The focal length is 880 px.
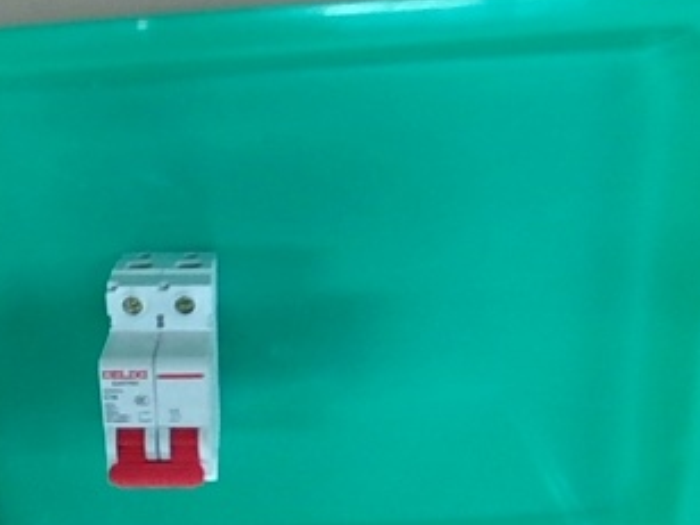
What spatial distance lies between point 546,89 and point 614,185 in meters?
0.04

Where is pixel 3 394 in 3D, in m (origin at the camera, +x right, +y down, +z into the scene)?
(-0.140, 0.053, 0.340)

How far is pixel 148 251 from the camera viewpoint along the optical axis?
1.071 feet

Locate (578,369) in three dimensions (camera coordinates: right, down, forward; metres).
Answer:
(0.090, 0.043, 0.361)

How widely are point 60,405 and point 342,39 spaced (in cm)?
18.2

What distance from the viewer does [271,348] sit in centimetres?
34.5

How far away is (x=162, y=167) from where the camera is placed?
0.32m

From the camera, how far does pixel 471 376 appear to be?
0.36m

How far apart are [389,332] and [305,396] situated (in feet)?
0.14

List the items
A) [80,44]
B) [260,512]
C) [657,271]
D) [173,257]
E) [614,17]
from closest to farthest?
[80,44] → [614,17] → [173,257] → [657,271] → [260,512]

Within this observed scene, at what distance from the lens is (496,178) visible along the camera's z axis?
0.33 meters

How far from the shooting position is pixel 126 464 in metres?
0.28

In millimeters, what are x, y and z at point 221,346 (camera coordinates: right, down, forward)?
(-51, 33, 343)

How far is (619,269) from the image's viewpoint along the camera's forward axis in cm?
34.8

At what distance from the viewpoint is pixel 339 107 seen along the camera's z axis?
1.037 feet

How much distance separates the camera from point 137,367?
0.28 m

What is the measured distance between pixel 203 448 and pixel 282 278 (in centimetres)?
7.8

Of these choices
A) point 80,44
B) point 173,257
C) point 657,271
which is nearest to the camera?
point 80,44

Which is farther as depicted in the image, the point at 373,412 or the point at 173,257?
the point at 373,412

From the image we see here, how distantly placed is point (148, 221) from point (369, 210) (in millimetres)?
82

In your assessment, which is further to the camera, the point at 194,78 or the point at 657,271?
the point at 657,271

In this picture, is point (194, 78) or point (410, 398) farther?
point (410, 398)
